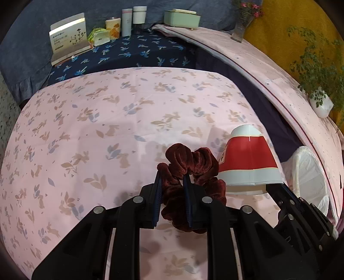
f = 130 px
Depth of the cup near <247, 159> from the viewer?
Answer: Around 141mm.
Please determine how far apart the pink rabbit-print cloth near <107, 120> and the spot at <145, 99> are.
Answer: It comes to 84mm.
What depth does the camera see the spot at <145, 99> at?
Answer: 244mm, roughly.
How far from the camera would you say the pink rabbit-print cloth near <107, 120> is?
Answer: Roughly 206mm from the viewpoint.
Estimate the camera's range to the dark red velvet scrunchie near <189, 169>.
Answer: I'd estimate 113mm.
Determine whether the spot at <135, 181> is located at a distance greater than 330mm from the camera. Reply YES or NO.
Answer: NO
